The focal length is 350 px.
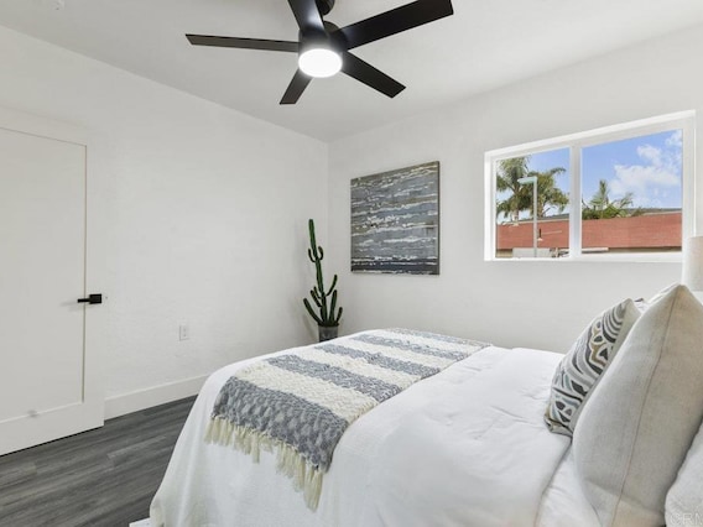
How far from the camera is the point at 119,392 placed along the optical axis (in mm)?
2518

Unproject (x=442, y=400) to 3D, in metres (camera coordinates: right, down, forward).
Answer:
(0.31, 0.47, 1.24)

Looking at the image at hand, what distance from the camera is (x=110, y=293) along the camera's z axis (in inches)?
97.2

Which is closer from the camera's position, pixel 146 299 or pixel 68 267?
pixel 68 267

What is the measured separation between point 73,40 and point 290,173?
1.99 metres

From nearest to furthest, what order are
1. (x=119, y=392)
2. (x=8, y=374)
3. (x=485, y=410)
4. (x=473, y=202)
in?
(x=485, y=410)
(x=8, y=374)
(x=119, y=392)
(x=473, y=202)

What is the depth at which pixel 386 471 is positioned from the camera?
0.94 meters

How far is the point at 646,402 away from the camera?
2.44ft

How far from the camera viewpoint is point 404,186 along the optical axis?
3446 mm

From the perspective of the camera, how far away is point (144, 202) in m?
2.66

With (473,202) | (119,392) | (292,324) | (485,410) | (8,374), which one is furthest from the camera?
(292,324)

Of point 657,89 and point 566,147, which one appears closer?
point 657,89

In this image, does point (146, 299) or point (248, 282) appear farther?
point (248, 282)

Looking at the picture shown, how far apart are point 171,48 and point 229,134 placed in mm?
958

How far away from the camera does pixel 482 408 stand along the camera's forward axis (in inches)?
46.2

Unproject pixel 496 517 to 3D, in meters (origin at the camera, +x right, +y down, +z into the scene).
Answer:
(0.31, 0.54, 0.77)

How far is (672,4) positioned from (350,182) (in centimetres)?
263

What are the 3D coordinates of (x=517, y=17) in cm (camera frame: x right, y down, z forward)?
(93, -138, 203)

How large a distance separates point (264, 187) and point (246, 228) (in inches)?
18.4

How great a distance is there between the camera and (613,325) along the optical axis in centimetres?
103

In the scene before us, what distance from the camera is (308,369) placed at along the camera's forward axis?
5.21ft

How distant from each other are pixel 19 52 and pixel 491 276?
361cm

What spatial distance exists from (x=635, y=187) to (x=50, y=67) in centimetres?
398
